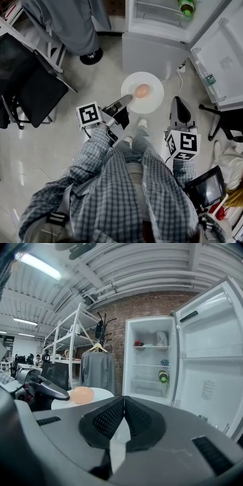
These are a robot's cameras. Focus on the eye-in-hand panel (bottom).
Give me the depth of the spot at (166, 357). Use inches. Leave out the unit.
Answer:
34.3
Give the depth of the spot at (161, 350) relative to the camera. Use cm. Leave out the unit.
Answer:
90.1
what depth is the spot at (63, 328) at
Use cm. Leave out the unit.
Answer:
142.3
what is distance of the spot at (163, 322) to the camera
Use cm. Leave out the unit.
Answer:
56.1
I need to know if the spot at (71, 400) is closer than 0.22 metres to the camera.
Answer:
yes
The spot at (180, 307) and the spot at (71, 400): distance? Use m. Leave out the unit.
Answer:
0.760
